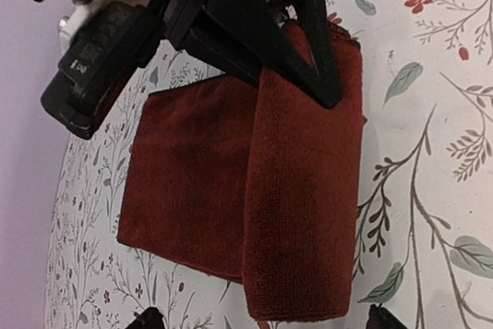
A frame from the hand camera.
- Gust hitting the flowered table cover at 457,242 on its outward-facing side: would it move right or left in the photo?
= left
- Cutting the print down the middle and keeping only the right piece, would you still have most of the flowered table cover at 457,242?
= yes
